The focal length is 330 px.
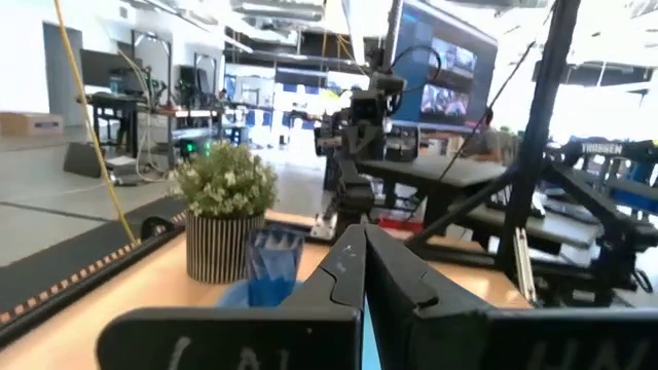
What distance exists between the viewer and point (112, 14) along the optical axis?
488.1 centimetres

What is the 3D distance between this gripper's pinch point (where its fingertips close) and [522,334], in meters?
0.07

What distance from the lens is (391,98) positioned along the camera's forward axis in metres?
0.61

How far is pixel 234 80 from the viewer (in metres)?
5.33

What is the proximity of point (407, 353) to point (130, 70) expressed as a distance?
16.320 feet

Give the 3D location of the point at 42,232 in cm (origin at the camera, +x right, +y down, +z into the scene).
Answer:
(-219.9, 33.9, 250.3)

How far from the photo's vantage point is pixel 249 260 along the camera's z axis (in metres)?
0.48

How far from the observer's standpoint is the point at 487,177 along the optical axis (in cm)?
115.5

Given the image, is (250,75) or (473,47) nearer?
(473,47)

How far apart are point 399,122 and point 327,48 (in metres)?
4.54

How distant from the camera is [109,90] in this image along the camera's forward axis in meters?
4.02

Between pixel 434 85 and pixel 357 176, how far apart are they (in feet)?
2.25

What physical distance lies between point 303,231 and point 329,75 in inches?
184.97

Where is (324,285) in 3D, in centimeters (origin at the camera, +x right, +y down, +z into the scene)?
(-0.1, 1.9, 6.7)

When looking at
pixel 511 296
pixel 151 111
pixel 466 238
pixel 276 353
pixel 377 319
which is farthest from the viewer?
pixel 151 111

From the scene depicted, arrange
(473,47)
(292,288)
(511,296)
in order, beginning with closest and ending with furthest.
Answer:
(292,288), (511,296), (473,47)

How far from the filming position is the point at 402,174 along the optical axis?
1.09m

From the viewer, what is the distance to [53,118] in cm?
500.0

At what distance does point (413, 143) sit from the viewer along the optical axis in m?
0.59

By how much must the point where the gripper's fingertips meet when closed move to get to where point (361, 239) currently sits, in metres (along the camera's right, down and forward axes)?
(-0.002, -0.004, -0.016)

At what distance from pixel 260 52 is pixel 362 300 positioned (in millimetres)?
5792

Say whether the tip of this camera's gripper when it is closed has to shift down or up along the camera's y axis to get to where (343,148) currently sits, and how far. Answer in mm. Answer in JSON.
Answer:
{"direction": "up", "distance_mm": 88}

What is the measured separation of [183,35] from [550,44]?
5873 mm

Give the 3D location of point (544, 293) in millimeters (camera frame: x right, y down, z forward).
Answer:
(491, 243, 761)

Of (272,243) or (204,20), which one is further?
(204,20)

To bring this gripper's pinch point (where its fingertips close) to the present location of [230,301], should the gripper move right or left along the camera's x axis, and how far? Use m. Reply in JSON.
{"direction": "left", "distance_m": 0.163}

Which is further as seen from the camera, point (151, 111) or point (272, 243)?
point (151, 111)
